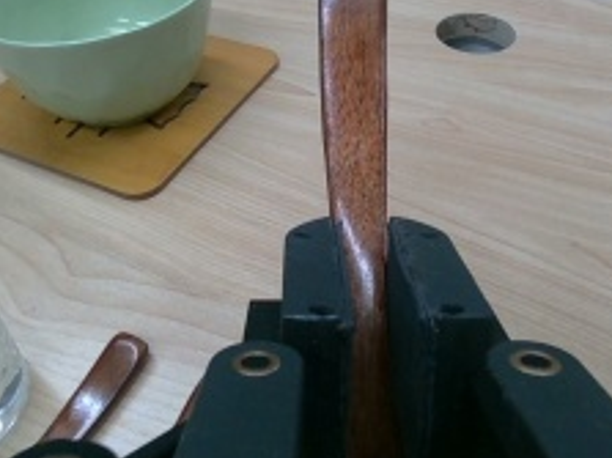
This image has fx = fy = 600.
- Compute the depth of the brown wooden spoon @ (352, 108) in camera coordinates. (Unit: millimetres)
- 111 millimetres, roughly.
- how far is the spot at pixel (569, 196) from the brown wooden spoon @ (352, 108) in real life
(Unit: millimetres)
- Somewhere around 201 millimetres.
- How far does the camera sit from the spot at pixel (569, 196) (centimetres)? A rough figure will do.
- The depth is 28 centimetres.
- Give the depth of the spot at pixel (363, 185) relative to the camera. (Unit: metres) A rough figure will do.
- 0.10 metres.
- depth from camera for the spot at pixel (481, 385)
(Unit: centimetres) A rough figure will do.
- I'd estimate 7 centimetres.
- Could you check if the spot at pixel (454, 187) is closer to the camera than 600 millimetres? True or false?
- True.
